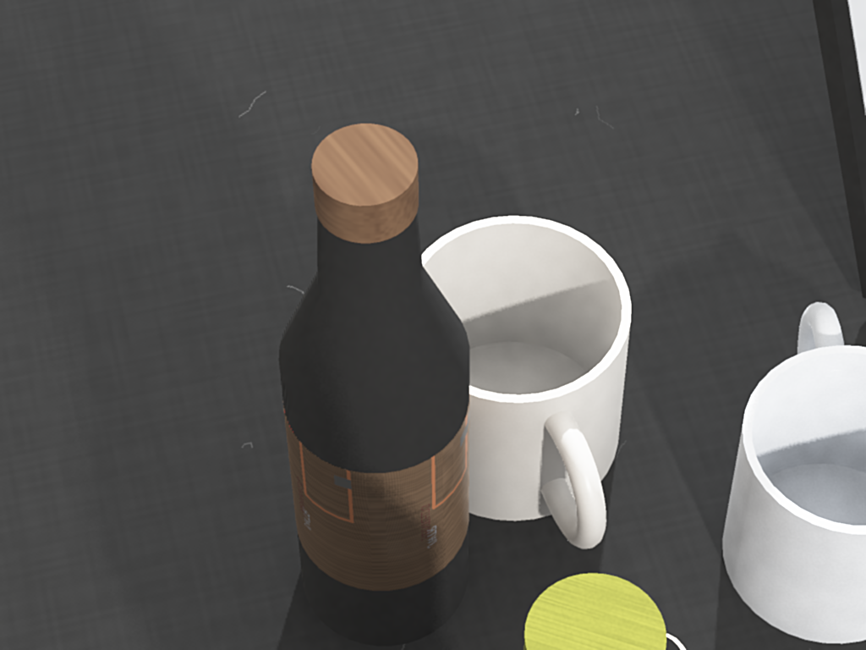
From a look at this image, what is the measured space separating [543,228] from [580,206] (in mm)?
106

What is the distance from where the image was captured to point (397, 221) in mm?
669

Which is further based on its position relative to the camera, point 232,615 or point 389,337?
point 232,615

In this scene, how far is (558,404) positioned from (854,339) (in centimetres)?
16.0

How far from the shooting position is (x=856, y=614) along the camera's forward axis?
82.0cm

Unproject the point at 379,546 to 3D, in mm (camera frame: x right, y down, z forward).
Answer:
(-18, 73, 781)

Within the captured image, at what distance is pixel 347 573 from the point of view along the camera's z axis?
800mm

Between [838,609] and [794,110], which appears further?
[794,110]

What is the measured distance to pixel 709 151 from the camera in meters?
0.97

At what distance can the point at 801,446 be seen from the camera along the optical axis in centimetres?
86.4

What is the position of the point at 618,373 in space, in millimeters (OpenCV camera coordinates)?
(65, 17, 829)

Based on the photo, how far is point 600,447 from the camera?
0.85m

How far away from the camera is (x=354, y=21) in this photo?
1.01 m

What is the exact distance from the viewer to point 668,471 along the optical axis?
0.88 metres

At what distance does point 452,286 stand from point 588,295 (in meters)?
0.05

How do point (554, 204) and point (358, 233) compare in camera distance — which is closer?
point (358, 233)

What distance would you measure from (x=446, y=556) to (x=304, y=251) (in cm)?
18.1
